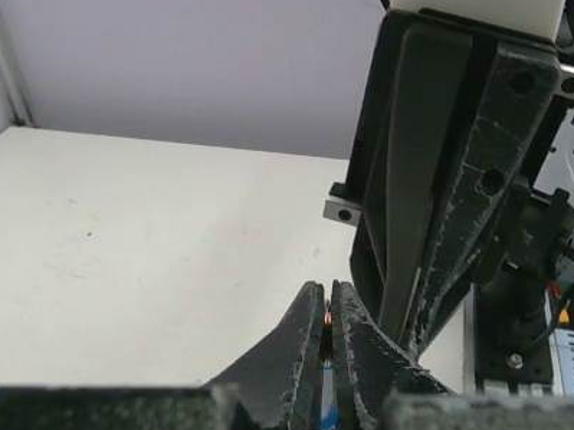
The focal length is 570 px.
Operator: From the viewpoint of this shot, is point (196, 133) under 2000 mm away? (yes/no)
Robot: Yes.
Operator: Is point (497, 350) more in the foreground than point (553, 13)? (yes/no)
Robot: No.
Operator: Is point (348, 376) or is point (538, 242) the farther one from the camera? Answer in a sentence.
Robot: Point (538, 242) is further.
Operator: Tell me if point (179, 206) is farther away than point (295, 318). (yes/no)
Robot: Yes.
